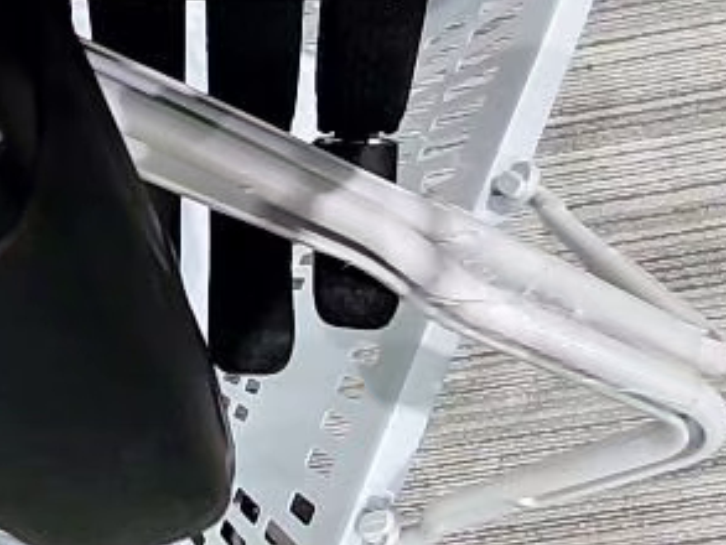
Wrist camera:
How much distance separates the camera from the point at column 714, row 263? (in cm) No need to be exact. Number only.
61

At what distance from the camera does the point at column 85, row 206 appear? (in cm) No need to be exact. Number only.
7

how far away is the point at column 422, row 236 from the camera in this shot
(in cm) No need to be exact. Number only.
11

Given the point at column 538, row 353 and the point at column 642, row 147, return the one closer to the camera.
point at column 538, row 353

farther from camera: the point at column 652, row 229 or the point at column 642, row 474?
point at column 652, row 229

How far is the point at column 538, row 353 to the point at column 422, row 236? (in cm) No need to be exact. Number only.
3

